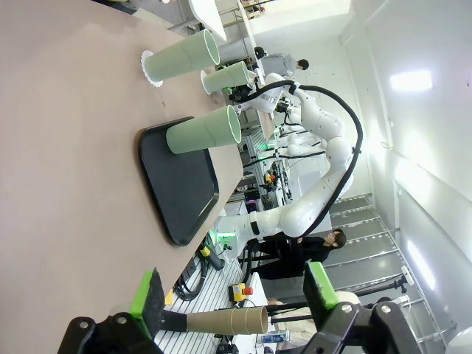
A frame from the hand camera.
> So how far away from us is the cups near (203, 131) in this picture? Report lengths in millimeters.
Roughly 561 millimeters
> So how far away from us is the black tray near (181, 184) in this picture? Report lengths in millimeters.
Roughly 631 millimeters
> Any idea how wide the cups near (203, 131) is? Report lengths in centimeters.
Roughly 7.1 centimeters
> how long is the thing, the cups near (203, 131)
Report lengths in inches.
Roughly 6.7 inches
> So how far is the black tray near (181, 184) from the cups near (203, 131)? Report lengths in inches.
Roughly 5.8 inches
